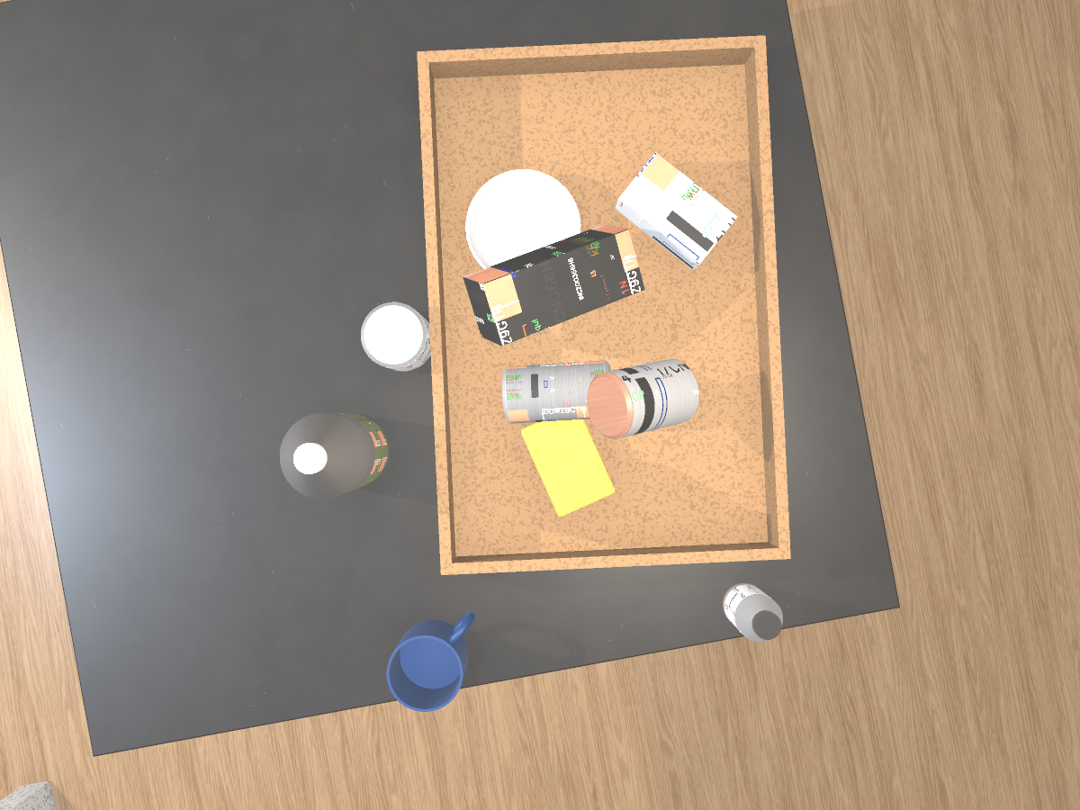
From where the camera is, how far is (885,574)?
1552mm

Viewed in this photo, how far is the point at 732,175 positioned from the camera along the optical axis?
1.554 m

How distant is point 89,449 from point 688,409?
71.6cm

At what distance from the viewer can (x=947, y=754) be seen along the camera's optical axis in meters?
2.386

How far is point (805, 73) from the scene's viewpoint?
2.398 meters

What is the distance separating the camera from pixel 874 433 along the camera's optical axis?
94.17 inches

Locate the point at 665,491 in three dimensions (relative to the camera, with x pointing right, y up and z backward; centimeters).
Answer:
(15.0, -10.4, -155.0)

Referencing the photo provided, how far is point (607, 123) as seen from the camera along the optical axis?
5.099 feet

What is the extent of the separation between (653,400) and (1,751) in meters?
1.623

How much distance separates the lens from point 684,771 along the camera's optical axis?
2.386 meters

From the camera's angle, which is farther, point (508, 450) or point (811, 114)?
point (811, 114)

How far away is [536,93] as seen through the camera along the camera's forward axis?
5.101 ft

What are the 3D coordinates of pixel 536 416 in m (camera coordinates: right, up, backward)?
(-0.004, -0.013, -1.477)

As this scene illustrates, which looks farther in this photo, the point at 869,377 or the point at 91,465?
the point at 869,377

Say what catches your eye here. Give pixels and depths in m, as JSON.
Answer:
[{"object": "can", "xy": [396, 337], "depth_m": 1.445}, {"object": "bowl", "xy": [518, 216], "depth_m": 1.549}]

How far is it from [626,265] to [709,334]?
0.154 m

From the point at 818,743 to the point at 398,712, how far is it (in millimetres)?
777
